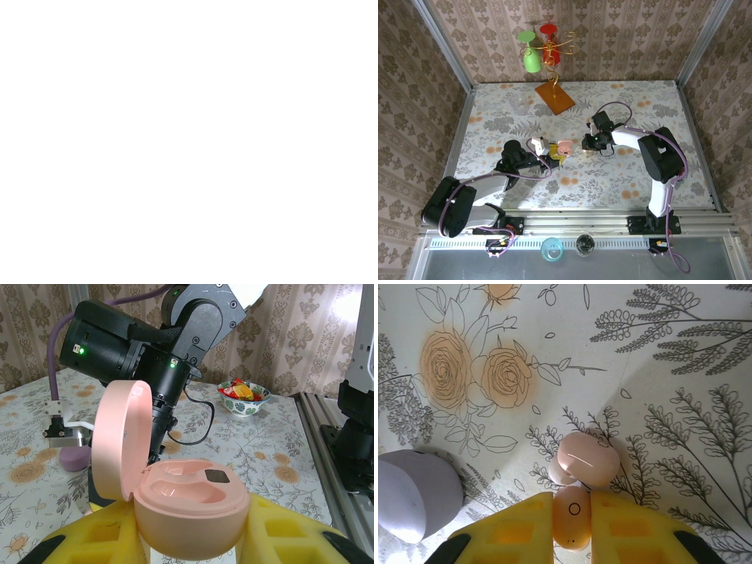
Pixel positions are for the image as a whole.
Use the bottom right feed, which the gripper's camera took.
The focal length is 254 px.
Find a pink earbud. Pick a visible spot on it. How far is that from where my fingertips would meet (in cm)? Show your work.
Where the fingertips would meet: at (571, 504), depth ≈ 9.3 cm
Pink earbud: at (571, 517), depth ≈ 8.5 cm
Forward = object depth − fingertip depth = 8.5 − 9.3 = -0.8 cm
Right of the fingertips ≈ 0.0 cm
Down from the fingertips ≈ 0.1 cm
Straight-line distance = √(forward² + right² + down²) = √((-0.8)² + 0.0² + 0.1²) = 0.8 cm
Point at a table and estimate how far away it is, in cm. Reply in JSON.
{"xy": [683, 350], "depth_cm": 7.5}
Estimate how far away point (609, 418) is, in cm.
8.9
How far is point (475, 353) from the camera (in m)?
0.115
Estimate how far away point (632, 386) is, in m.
0.083
